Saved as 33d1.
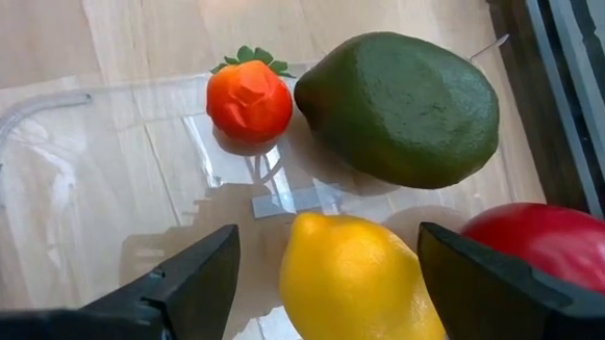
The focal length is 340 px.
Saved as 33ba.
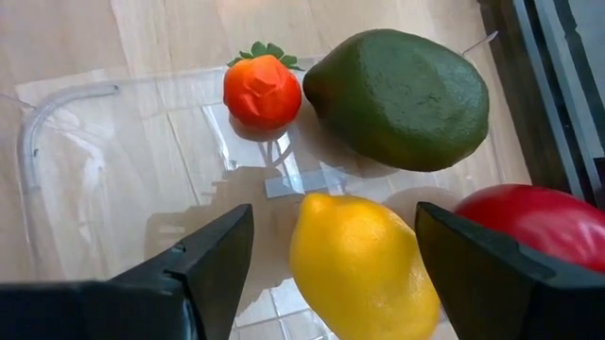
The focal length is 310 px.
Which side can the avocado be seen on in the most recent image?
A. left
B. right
B
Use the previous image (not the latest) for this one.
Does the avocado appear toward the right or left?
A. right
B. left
A
